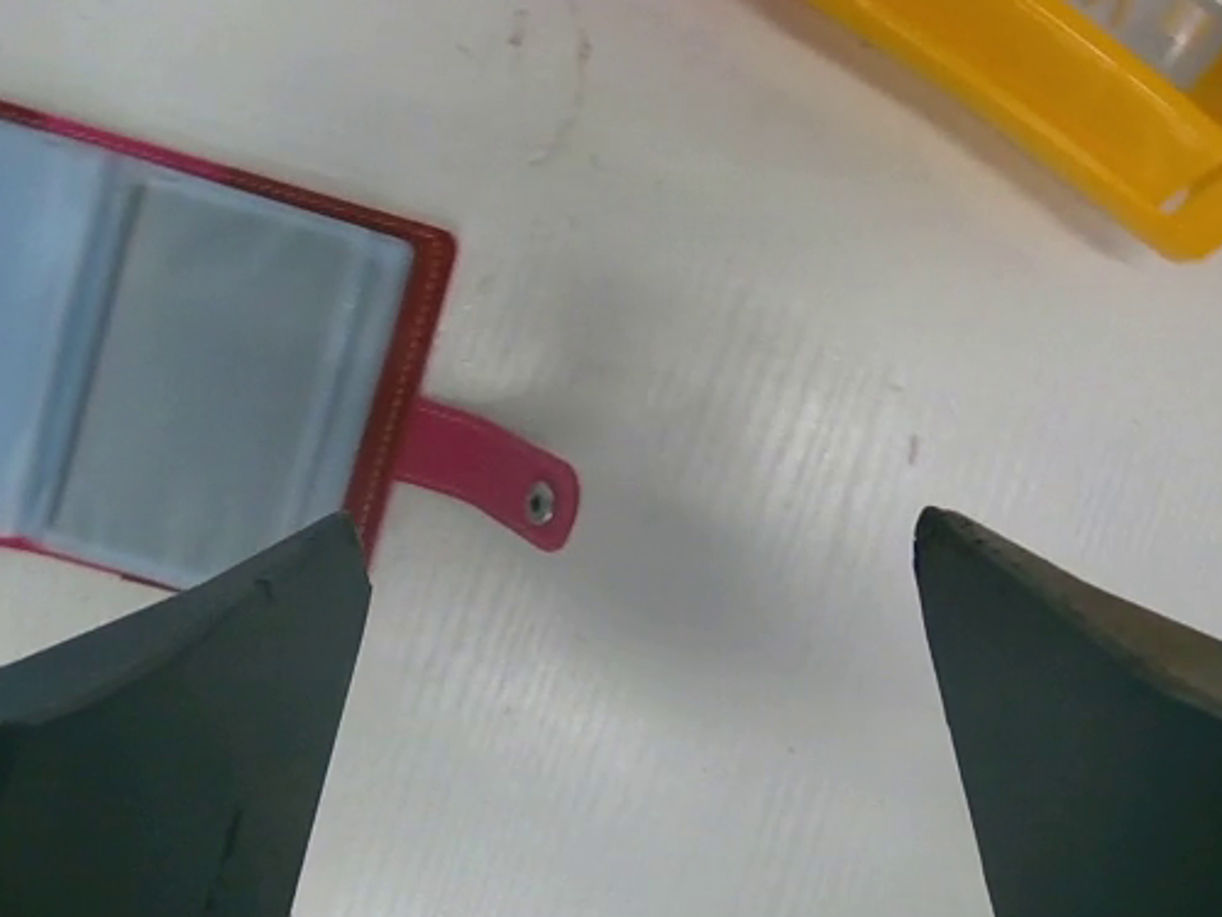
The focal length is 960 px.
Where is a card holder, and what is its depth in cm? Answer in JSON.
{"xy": [145, 358], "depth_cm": 22.2}
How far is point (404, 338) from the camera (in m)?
0.229
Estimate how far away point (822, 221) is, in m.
0.238
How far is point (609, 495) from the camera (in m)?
0.241
